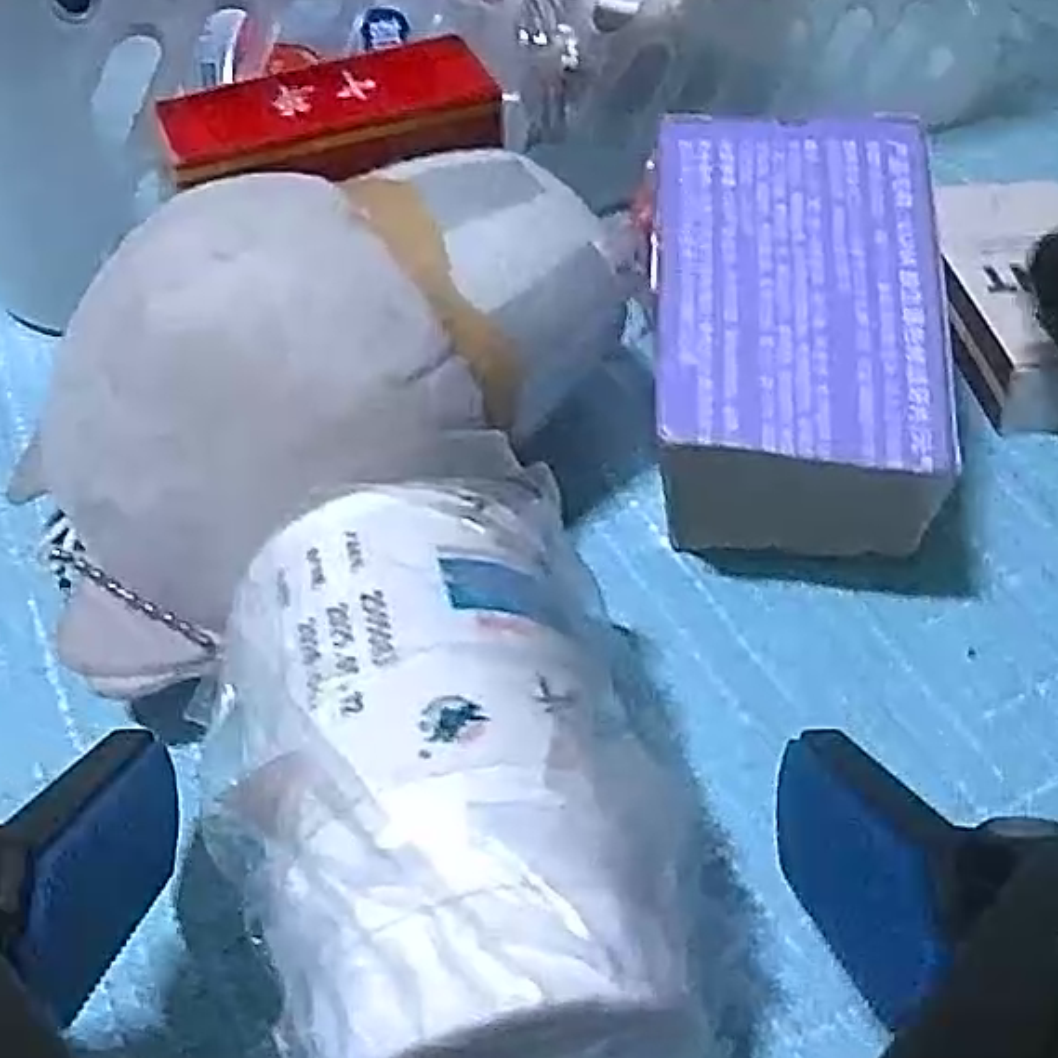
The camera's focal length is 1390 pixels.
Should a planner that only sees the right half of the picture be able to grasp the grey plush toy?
No
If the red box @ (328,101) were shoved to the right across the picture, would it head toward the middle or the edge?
The middle
